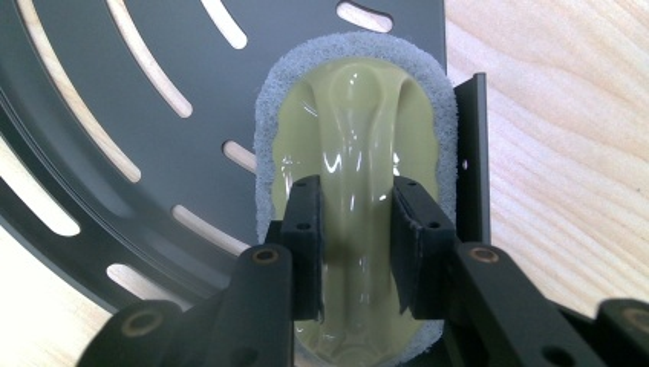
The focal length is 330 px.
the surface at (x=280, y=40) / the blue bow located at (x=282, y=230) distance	not in frame
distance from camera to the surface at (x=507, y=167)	155 millimetres
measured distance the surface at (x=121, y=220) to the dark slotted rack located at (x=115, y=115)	51 millimetres
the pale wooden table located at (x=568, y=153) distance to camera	153 millimetres
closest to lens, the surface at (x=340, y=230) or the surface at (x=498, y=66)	the surface at (x=340, y=230)
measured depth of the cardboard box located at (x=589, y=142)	can't see any cardboard box
